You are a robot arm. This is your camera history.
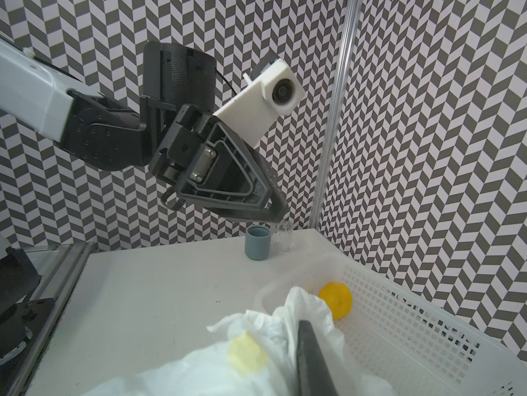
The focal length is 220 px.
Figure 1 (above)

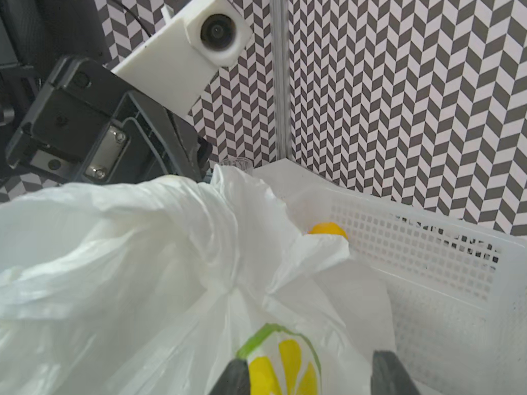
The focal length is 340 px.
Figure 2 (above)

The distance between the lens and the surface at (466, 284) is 0.467 metres.
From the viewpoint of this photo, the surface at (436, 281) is 0.492 metres away.
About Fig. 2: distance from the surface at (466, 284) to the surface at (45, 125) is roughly 0.509 metres
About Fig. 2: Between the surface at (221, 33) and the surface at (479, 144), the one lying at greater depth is the surface at (479, 144).
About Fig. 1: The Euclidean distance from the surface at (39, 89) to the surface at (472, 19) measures 0.681 metres.
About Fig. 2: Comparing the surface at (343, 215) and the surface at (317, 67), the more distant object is the surface at (317, 67).
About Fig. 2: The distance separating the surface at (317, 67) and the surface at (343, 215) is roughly 0.341 metres.
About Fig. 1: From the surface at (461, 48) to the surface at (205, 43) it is 0.560 metres.
